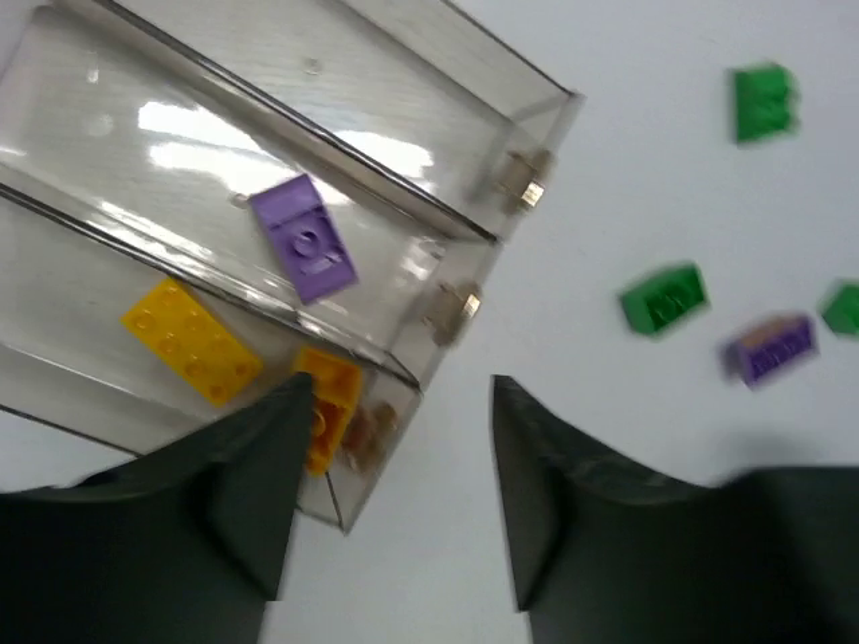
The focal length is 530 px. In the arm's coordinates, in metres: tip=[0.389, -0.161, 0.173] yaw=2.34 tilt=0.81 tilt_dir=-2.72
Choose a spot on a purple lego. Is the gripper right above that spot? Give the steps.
Purple lego: at (290, 211)
Spot straight below the gripper: (317, 321)
Gap right in the picture ~ -0.016 m
Gap up in the picture ~ 0.058 m
Picture right, in the arm's axes = (cos(yaw), sin(yaw)) = (cos(2.34), sin(2.34)) = (-0.696, 0.718)
Picture up, in the arm's axes = (-sin(yaw), cos(yaw)) = (-0.718, -0.696)
Move = gap right * picture right + gap up * picture up = -0.016 * (-0.696, 0.718) + 0.058 * (-0.718, -0.696) = (-0.031, -0.052) m
Target = tip + move = (0.389, -0.161) + (-0.031, -0.052) = (0.358, -0.213) m
Length of the move = sqrt((-0.031)**2 + (-0.052)**2) = 0.061 m
Lined up (within 0.02 m)? 0.061 >= 0.02, so no
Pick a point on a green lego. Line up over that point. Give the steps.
Green lego: at (765, 94)
Spot straight below the gripper: (317, 321)
Gap right in the picture ~ 0.287 m
Gap up in the picture ~ 0.141 m
Picture right, in the arm's axes = (cos(yaw), sin(yaw)) = (cos(2.34), sin(2.34)) = (-0.696, 0.718)
Picture up, in the arm's axes = (-sin(yaw), cos(yaw)) = (-0.718, -0.696)
Move = gap right * picture right + gap up * picture up = 0.287 * (-0.696, 0.718) + 0.141 * (-0.718, -0.696) = (-0.301, 0.108) m
Target = tip + move = (0.389, -0.161) + (-0.301, 0.108) = (0.088, -0.053) m
Length of the move = sqrt((-0.301)**2 + 0.108**2) = 0.320 m
Lined up before the move (within 0.02 m)? 0.320 >= 0.02, so no
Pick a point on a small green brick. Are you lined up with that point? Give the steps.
Small green brick: at (663, 298)
Spot straight below the gripper: (317, 321)
Gap right in the picture ~ 0.218 m
Gap up in the picture ~ 0.010 m
Picture right, in the arm's axes = (cos(yaw), sin(yaw)) = (cos(2.34), sin(2.34)) = (-0.696, 0.718)
Picture up, in the arm's axes = (-sin(yaw), cos(yaw)) = (-0.718, -0.696)
Move = gap right * picture right + gap up * picture up = 0.218 * (-0.696, 0.718) + 0.010 * (-0.718, -0.696) = (-0.159, 0.150) m
Target = tip + move = (0.389, -0.161) + (-0.159, 0.150) = (0.230, -0.011) m
Length of the move = sqrt((-0.159)**2 + 0.150**2) = 0.219 m
Lined up (within 0.02 m)? 0.219 >= 0.02, so no
